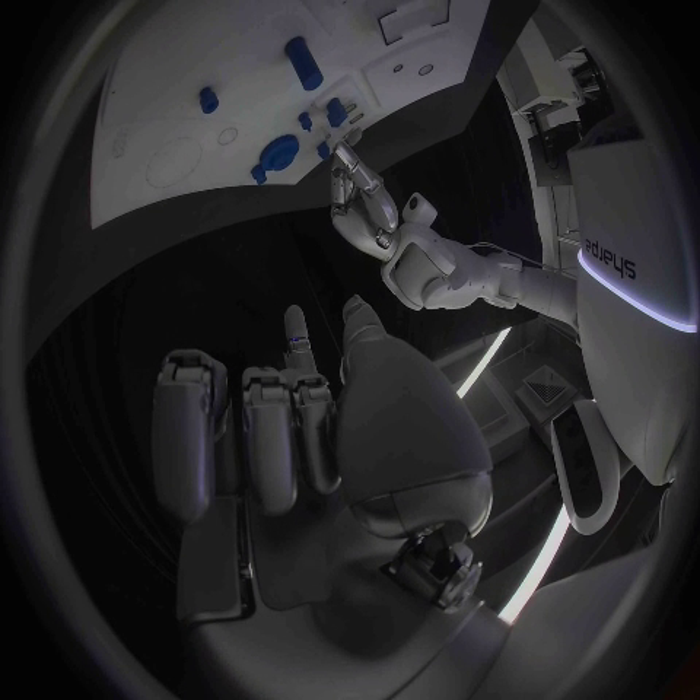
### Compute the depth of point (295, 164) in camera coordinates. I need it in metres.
0.291 m

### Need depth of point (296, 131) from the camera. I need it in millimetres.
206 mm

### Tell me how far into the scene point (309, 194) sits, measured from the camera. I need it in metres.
0.498 m

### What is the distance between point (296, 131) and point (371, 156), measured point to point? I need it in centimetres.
32.7 cm

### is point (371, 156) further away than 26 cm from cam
yes

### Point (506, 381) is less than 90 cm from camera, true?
no

